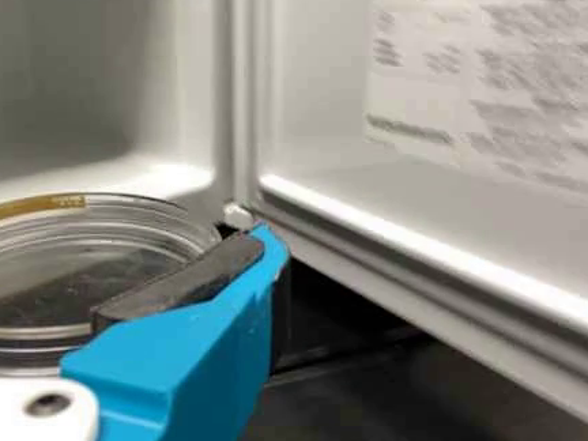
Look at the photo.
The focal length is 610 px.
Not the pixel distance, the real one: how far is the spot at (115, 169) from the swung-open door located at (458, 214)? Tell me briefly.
I'd say 27.5 centimetres.
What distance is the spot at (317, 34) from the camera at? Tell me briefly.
Its depth is about 32.5 centimetres.
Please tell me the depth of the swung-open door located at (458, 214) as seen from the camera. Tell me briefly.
Roughly 27.4 centimetres from the viewpoint.
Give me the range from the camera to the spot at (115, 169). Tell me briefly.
Estimated at 45.2 centimetres.
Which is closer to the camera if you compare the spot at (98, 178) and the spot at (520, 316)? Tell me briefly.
Pretty sure it's the spot at (520, 316).
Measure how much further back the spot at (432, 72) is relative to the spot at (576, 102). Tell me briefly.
Roughly 4.8 centimetres farther from the camera.
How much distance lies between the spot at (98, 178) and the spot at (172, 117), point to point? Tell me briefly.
Approximately 6.9 centimetres.
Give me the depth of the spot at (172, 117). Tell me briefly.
44.1 centimetres.
